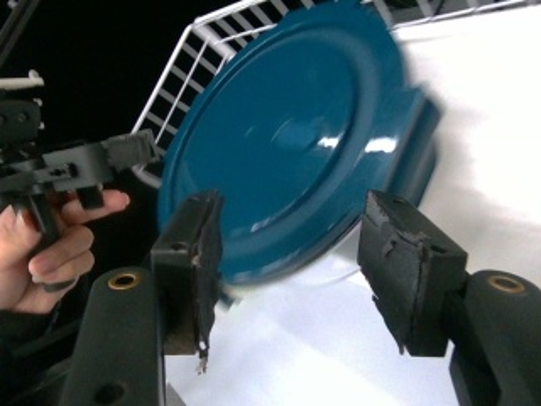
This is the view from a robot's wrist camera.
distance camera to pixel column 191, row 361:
0.520 meters.
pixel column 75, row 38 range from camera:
1.020 meters.
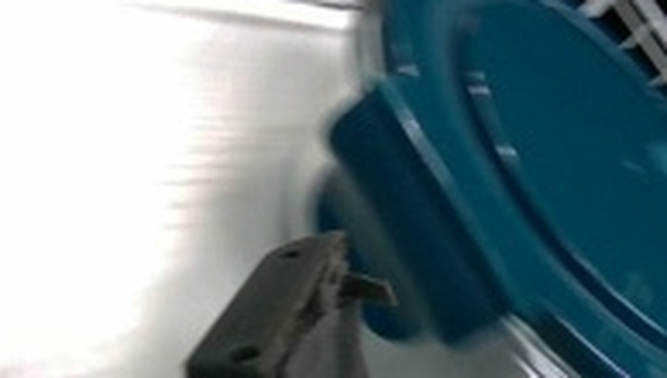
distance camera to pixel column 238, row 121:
0.515 meters.
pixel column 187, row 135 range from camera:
0.481 meters.
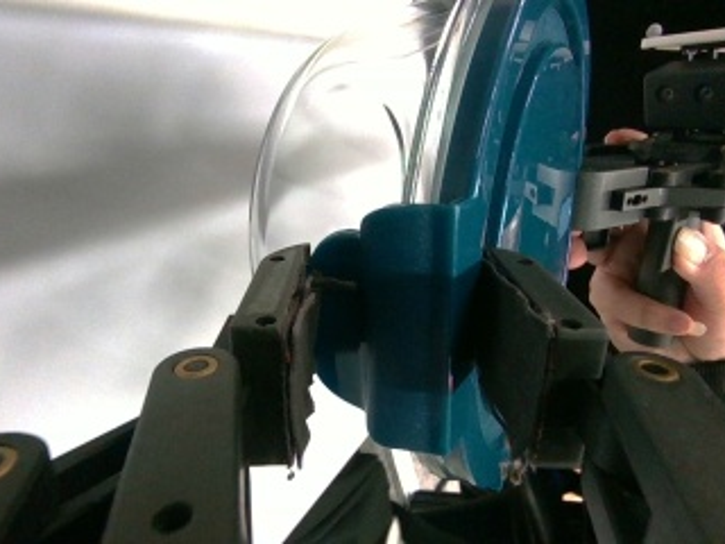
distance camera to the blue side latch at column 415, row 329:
0.096 meters.
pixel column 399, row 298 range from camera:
0.095 meters.
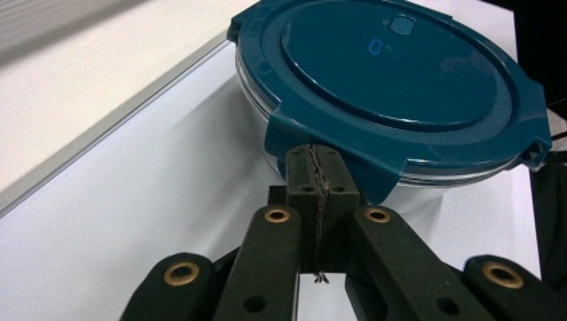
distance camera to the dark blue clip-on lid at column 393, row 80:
0.115 meters.
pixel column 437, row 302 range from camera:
0.048 meters.
